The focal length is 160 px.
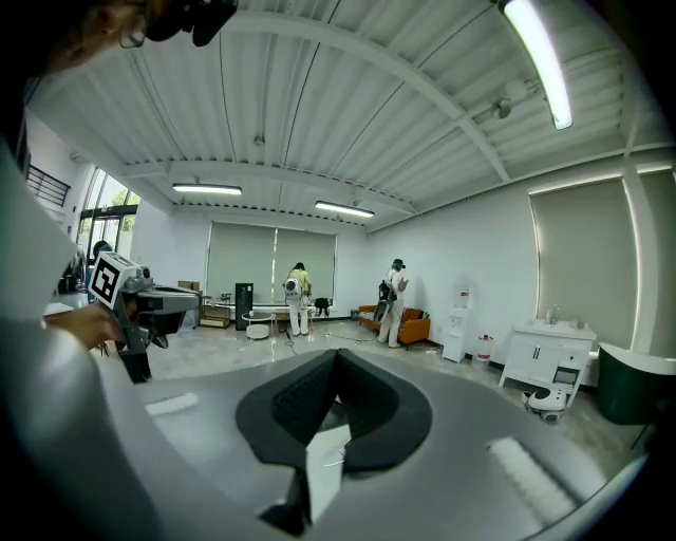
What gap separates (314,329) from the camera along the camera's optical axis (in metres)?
3.94

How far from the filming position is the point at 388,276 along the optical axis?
3124 mm

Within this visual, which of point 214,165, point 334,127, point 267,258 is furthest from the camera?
point 267,258

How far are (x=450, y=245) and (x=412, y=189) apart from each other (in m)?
1.31

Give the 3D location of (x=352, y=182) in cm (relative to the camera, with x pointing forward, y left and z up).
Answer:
(263.5, -25.4, 157.6)

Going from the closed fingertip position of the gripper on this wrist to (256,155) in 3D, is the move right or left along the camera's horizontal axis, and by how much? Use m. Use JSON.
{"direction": "left", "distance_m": 1.181}

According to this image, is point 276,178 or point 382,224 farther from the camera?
point 382,224

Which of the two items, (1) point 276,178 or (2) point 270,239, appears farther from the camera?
(2) point 270,239

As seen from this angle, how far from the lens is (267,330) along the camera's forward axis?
10.441 feet

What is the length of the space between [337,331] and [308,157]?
367.5 centimetres

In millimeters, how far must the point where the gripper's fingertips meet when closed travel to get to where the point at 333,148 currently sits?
2372

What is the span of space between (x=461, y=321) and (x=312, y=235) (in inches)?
167.76

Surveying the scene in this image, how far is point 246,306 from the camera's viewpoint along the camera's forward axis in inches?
131.25

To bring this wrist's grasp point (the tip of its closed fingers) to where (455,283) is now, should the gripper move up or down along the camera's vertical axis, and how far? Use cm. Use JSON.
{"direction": "down", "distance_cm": 16.7}

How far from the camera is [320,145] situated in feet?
5.72

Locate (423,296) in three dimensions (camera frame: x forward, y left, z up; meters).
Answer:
(3.281, -1.881, -0.569)

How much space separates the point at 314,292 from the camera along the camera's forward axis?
188.00 inches

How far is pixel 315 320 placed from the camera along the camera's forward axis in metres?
4.69

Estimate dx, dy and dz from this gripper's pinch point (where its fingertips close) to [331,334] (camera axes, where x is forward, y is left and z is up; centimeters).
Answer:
(352.8, 15.5, -145.5)

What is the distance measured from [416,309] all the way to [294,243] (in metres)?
3.70

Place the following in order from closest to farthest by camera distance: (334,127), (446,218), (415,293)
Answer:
(334,127), (446,218), (415,293)

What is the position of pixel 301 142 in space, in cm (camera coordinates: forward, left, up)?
(168.0, 46.0, 162.6)

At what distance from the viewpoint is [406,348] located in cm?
285.5

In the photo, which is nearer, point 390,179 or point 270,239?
point 390,179

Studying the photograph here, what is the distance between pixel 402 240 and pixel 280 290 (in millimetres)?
3616

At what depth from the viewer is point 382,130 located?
4.751 ft

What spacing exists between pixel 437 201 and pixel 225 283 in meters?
5.43
